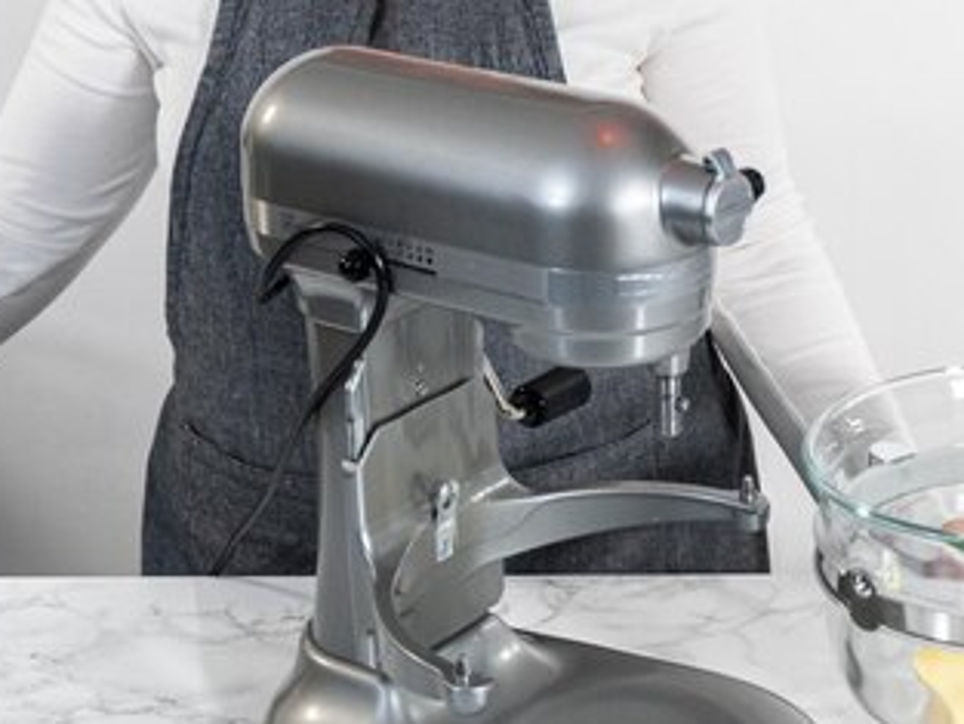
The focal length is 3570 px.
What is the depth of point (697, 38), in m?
2.335
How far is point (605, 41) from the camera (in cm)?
233.0
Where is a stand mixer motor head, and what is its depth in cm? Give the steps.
Location: (503, 201)
Edge pixels: (251, 115), (712, 269)
Size in pixels = √((712 − 251)² + (269 − 115)²) = 486 px
Real size ≈ 24.5 cm
Distance = focal length × real size ÷ size in pixels = 3570 × 24.5 ÷ 486 = 180.0 cm
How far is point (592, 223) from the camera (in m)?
1.773
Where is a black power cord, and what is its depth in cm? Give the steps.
Location: (343, 368)
Edge pixels: (220, 574), (355, 229)
Size in pixels = √((355 − 220)² + (574 − 229)²) = 370 px
Real size ≈ 19.1 cm
Distance = focal length × real size ÷ size in pixels = 3570 × 19.1 ÷ 370 = 184.3 cm
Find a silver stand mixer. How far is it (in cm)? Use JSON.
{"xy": [454, 512], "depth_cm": 197.7}
